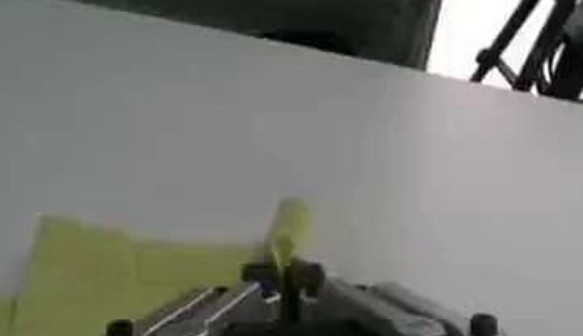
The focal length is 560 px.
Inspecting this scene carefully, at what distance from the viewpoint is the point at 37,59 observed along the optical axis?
0.354 meters

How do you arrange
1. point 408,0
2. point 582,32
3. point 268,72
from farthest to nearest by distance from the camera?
point 408,0 → point 582,32 → point 268,72

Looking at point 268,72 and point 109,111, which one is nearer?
point 109,111

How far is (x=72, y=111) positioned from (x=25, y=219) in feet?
0.299

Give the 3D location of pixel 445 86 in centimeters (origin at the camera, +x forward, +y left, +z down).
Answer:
(36.6, -10.0, -5.4)

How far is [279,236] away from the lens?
23.7 centimetres

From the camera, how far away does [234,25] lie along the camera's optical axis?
1.250 meters

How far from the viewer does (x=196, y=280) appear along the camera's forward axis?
0.718 ft

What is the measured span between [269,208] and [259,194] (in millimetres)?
11

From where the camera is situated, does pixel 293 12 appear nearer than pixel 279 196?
No

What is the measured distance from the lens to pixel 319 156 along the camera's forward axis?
293 mm

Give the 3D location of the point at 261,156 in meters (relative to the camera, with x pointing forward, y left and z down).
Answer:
(0.289, 0.016, -0.006)

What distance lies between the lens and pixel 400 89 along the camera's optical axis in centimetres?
35.9

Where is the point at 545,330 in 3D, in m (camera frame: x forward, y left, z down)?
(0.213, -0.096, 0.061)

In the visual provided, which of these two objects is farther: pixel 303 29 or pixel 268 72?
pixel 303 29

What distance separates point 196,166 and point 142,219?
0.147 feet

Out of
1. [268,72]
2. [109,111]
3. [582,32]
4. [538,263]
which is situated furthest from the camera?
[582,32]

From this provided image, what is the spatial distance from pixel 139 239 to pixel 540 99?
0.273 metres

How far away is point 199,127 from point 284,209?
3.16 inches

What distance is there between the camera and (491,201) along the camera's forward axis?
273 millimetres

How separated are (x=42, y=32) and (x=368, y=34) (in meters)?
0.871

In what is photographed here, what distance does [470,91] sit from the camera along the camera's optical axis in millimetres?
365

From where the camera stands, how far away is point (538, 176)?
293 millimetres
